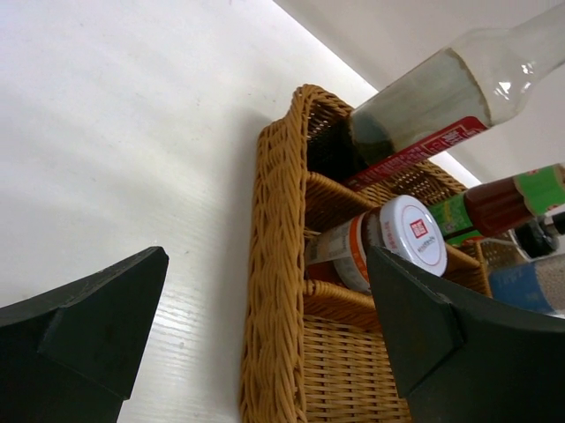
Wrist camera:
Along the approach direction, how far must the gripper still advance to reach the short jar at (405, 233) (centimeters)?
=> 5.2
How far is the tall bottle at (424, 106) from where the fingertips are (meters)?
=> 0.161
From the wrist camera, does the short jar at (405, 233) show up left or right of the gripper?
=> right
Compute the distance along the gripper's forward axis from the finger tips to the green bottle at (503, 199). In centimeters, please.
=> 12.9
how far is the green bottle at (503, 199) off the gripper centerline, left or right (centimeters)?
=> right: 21.4
